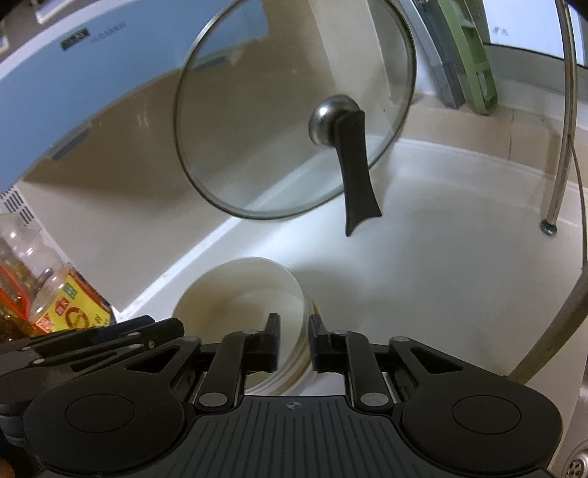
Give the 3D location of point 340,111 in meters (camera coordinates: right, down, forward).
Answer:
(0.049, -0.146, 0.252)

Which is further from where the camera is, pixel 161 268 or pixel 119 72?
pixel 161 268

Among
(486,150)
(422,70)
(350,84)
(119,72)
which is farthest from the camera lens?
(350,84)

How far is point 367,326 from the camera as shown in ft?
0.852

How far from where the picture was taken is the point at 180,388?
0.209ft

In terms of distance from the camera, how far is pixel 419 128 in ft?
1.196

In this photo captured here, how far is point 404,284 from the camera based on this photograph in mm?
280

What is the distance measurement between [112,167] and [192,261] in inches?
6.11

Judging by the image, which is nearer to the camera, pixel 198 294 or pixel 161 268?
pixel 198 294

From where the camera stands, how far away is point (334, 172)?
43.2cm

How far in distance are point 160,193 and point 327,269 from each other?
218 millimetres

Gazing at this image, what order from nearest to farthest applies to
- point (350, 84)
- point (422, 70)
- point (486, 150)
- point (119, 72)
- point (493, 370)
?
point (119, 72) → point (493, 370) → point (486, 150) → point (422, 70) → point (350, 84)

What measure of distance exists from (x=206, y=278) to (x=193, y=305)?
2.3cm

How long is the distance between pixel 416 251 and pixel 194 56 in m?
0.308

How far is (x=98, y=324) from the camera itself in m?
0.324

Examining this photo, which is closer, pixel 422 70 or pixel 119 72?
pixel 119 72

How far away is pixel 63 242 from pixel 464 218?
48.8 cm

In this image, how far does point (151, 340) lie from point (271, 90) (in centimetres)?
33.6

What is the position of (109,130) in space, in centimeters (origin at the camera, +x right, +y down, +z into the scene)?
(-18.9, -12.8, 21.6)

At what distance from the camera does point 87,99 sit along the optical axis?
0.468ft

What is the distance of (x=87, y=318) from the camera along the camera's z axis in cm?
30.6

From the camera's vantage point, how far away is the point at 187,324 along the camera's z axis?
0.629 ft

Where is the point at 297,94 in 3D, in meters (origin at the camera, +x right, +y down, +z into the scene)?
(0.007, -0.238, 0.359)
